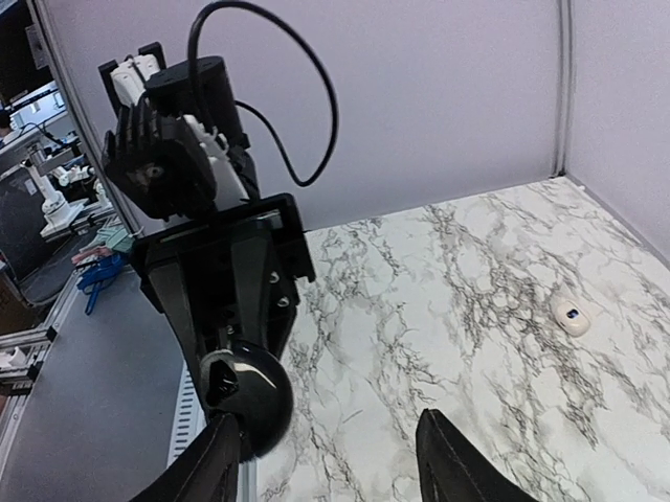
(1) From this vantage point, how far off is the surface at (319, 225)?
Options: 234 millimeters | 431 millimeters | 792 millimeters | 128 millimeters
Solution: 792 millimeters
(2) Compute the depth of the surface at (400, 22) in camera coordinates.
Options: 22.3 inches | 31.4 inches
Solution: 22.3 inches
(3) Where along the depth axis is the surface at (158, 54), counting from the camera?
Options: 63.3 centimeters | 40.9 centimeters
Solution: 40.9 centimeters
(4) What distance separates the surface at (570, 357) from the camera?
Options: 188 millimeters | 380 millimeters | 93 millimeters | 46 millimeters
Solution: 380 millimeters
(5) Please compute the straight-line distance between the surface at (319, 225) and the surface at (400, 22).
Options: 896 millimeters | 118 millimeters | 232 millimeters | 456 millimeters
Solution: 456 millimeters
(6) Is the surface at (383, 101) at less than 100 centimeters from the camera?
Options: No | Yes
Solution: Yes
